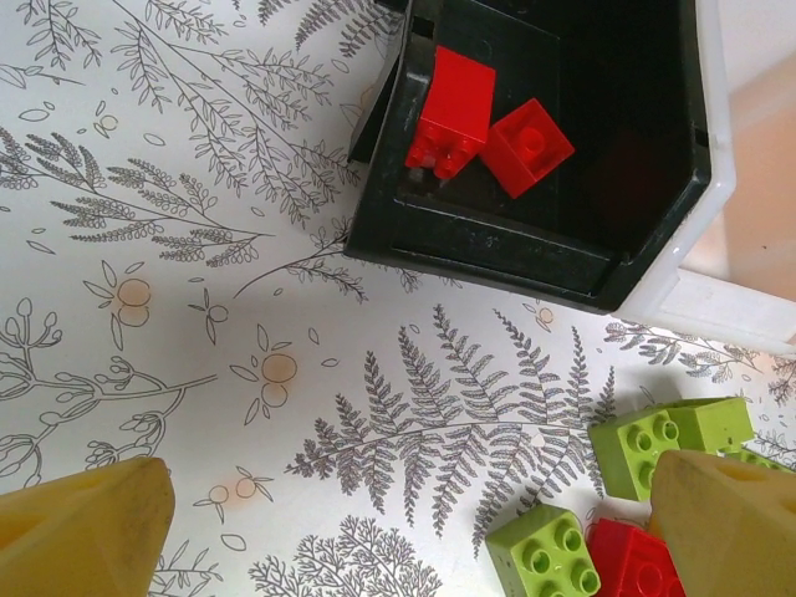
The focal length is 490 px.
Operator question: is the black bin at pixel 498,249 to the gripper's left in this view? True or false?
Answer:
false
Quick check: fingertips to the black bin at pixel 498,249, along the approach axis, how far? Answer in mm.
Answer:
Still 104 mm.
